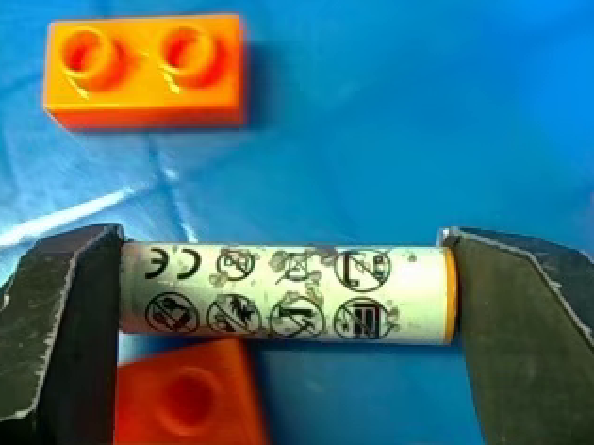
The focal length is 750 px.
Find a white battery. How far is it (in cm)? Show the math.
Location: (285, 293)
Edges: (121, 291), (454, 295)
Apparent size = √((454 − 121)² + (295 − 291)²) = 333 px
True size ≈ 4.9 cm
Depth = focal length × true size / apparent size = 750 × 4.9 / 333 = 11.0 cm
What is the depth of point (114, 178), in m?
0.125
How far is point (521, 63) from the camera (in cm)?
12.3
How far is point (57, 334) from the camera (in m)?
0.074
